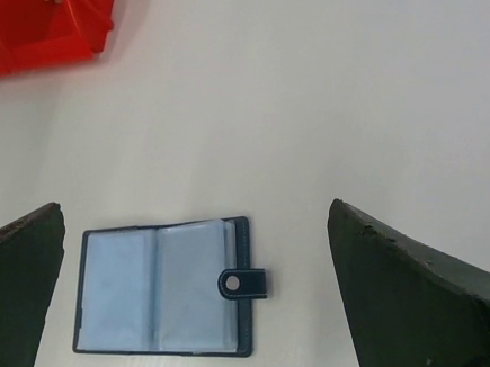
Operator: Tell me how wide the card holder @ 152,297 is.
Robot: 0.099 m
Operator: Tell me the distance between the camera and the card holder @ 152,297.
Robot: 0.354 m
